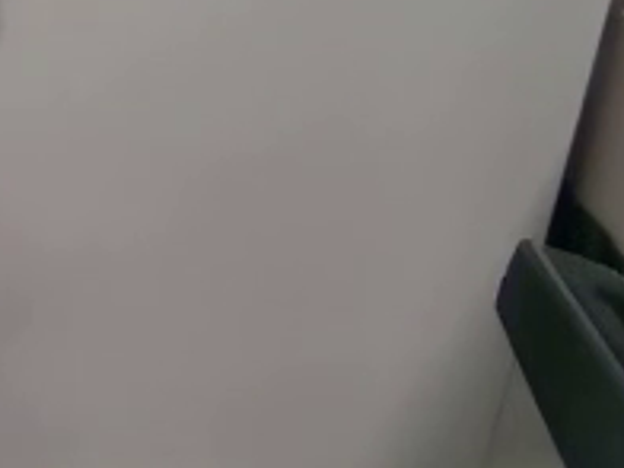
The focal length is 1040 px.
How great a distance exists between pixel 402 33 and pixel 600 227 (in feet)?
0.677

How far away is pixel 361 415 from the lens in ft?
2.763

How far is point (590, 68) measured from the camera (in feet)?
2.384

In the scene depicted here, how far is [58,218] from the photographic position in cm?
67.4

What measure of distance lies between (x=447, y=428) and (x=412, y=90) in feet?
1.002

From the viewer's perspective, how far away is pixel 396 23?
0.671 meters

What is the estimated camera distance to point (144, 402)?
2.563ft

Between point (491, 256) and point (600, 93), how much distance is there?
0.413 feet

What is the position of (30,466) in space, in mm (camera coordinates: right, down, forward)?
(-220, 183, 787)

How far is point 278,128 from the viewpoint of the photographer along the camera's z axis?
68.6 cm

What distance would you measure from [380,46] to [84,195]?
20.5cm

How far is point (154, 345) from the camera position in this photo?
2.470 feet

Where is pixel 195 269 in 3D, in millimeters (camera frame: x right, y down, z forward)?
(-82, 24, 726)

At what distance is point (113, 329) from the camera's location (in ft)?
2.415

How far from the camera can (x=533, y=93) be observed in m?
0.725

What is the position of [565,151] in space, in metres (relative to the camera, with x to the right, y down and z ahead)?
(0.159, -0.053, 0.755)

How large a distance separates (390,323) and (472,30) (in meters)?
0.222

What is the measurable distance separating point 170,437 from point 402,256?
0.737 feet
